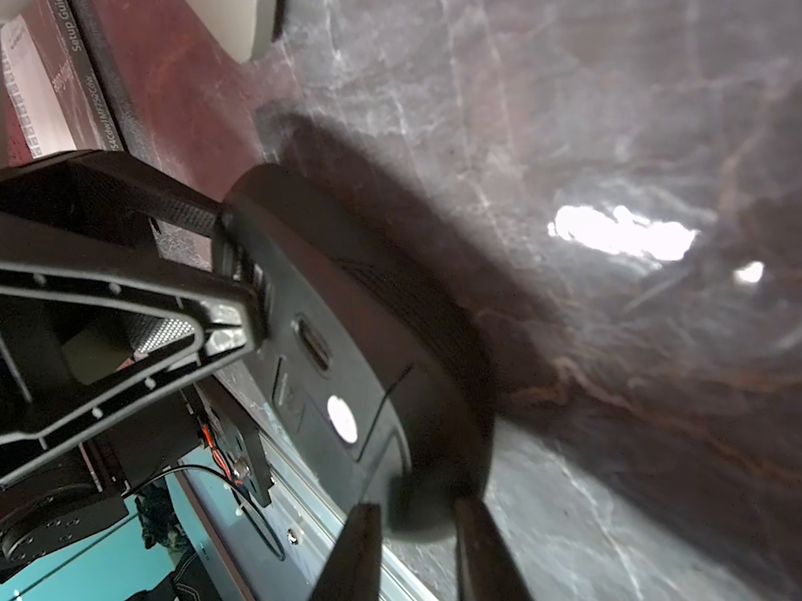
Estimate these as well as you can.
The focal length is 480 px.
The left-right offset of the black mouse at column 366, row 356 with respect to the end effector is 1 cm to the left.
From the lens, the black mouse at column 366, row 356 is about 9 cm away.
